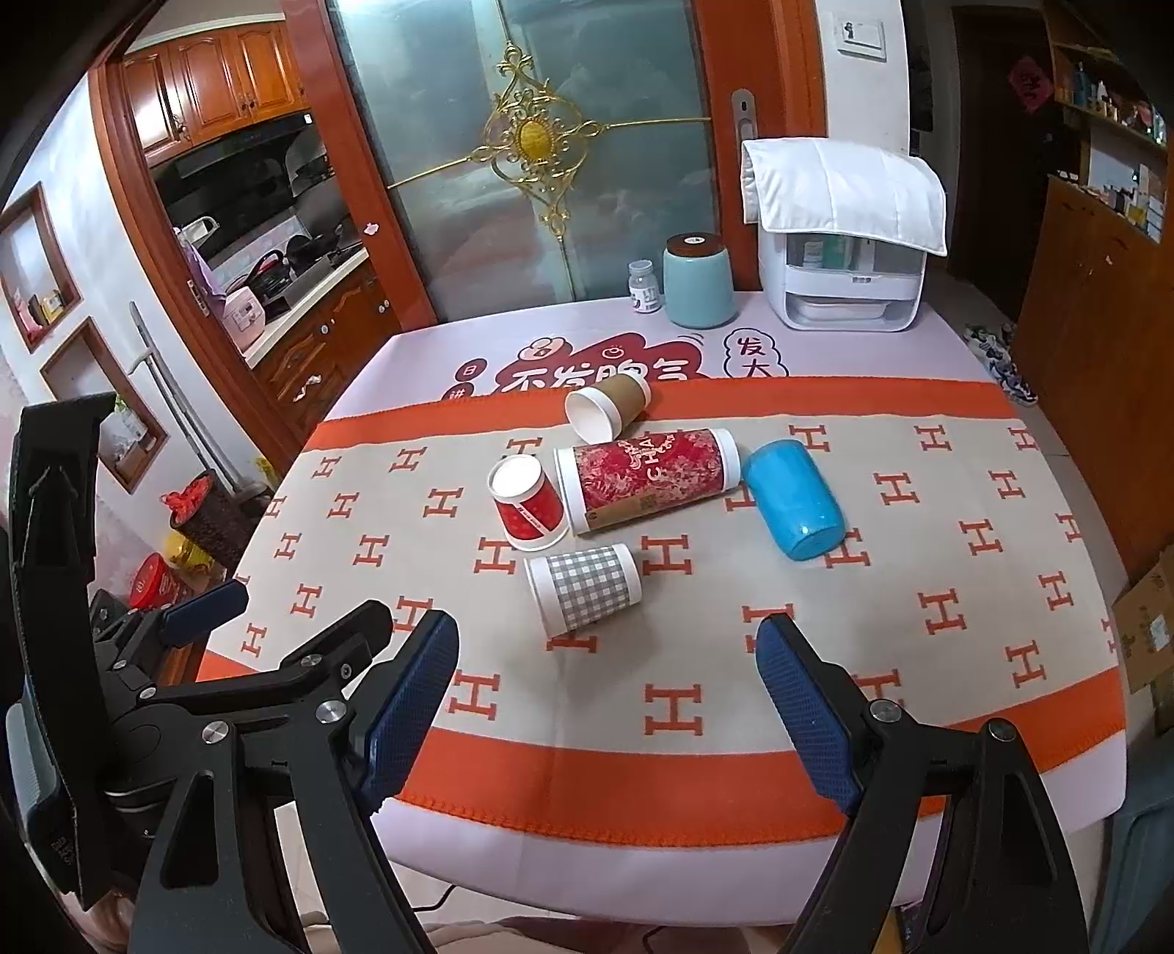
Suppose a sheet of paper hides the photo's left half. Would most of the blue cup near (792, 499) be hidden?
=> no
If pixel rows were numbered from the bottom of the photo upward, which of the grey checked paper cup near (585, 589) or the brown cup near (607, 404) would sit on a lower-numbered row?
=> the grey checked paper cup
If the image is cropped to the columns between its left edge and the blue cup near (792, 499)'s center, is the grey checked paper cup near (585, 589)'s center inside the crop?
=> yes
